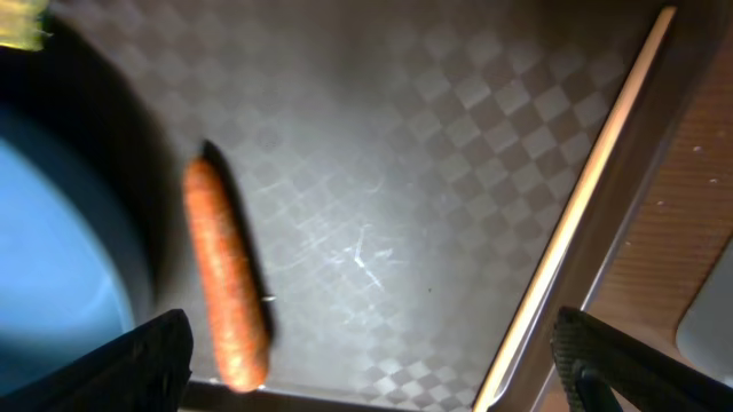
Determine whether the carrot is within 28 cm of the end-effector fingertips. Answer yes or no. yes
